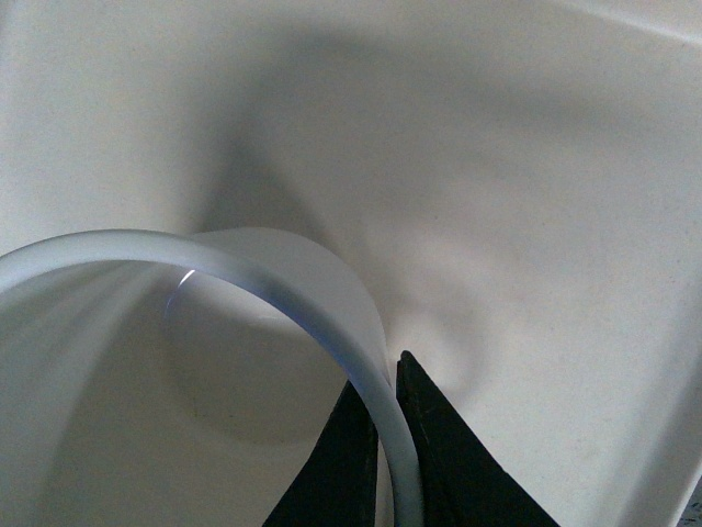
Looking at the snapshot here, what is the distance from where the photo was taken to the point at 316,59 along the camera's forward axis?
155mm

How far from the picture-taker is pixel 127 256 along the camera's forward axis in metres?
0.066

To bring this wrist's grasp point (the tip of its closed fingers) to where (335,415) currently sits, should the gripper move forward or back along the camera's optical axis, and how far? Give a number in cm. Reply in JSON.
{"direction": "back", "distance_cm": 2.4}

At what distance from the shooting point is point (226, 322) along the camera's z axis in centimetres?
15.5

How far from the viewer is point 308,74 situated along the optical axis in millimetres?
155

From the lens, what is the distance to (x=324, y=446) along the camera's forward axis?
0.228 ft

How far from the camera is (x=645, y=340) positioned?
145 mm

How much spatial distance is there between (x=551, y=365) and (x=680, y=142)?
0.085m

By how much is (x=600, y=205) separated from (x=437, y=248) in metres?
0.056

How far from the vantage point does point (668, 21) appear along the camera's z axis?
0.141m

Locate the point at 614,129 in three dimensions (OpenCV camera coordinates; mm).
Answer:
(88, -47, 144)

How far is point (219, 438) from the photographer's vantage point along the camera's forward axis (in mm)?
151

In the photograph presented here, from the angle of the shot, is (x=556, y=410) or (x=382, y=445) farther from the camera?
(x=556, y=410)

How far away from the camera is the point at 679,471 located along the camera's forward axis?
144mm

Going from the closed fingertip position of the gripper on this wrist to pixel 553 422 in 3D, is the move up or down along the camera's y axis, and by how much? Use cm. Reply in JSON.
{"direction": "down", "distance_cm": 3.0}

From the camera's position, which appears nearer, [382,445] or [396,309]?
[382,445]

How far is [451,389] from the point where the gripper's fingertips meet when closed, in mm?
62

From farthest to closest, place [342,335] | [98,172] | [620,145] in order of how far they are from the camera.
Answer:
[98,172] → [620,145] → [342,335]

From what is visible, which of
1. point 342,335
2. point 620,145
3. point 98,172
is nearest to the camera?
point 342,335

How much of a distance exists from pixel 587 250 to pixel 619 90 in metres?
0.054

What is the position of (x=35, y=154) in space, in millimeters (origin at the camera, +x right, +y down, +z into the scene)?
(-124, -45, 170)

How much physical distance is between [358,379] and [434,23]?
0.134 m

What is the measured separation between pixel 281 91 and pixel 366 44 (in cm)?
3.4

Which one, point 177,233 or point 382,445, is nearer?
point 382,445

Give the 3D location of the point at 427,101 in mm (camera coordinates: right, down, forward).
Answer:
(26, -58, 151)

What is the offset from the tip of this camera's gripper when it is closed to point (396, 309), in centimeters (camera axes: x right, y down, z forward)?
(0.8, -0.8, 5.4)

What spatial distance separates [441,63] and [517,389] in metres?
0.116
